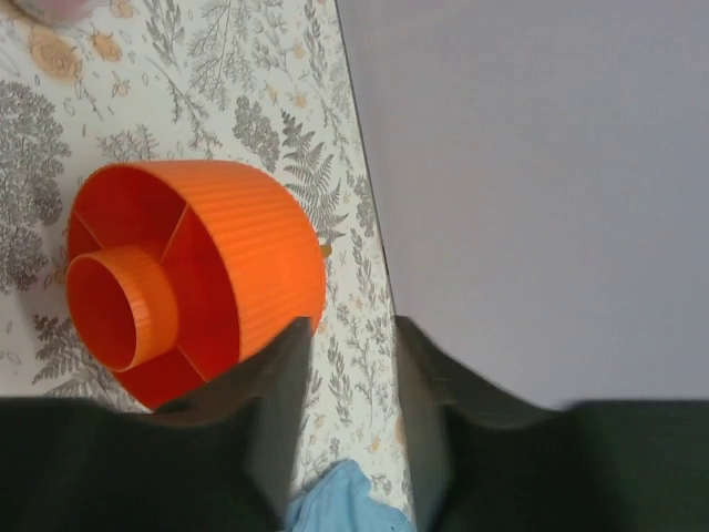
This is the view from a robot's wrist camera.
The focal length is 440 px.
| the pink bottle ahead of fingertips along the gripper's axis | 0.218m |
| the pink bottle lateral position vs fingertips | left by 0.188m |
